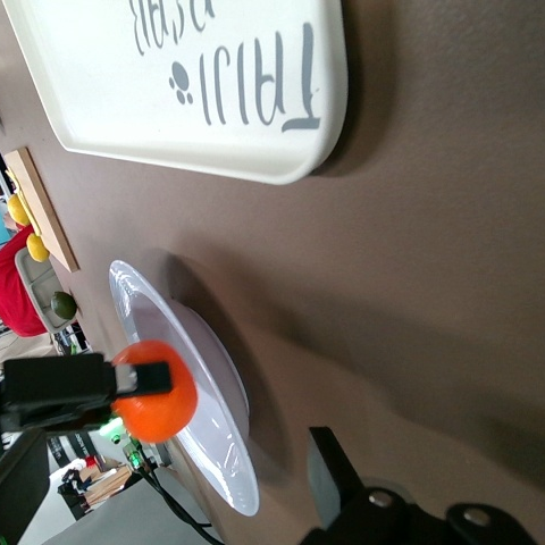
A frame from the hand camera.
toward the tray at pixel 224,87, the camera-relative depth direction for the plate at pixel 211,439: closer
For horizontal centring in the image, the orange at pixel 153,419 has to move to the right.
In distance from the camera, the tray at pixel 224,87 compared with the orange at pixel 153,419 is closer.
